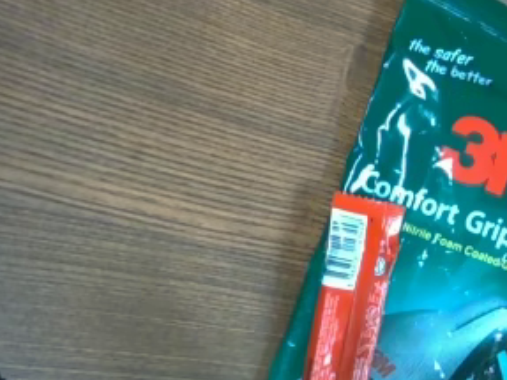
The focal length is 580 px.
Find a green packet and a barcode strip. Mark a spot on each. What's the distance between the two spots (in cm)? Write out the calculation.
Green packet: at (506, 131), depth ~ 25.9 cm
Barcode strip: at (348, 223), depth ~ 24.3 cm
Gap in the image plane ~ 8.3 cm
Depth gap = 25.9 - 24.3 = 1.6 cm
Total distance = sqrt(gap in the image plane**2 + depth gap**2) = sqrt(8.3**2 + 1.6**2) = 8.5 cm
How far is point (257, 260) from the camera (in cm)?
24.8
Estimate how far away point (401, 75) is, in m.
0.25
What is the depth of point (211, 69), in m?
0.23
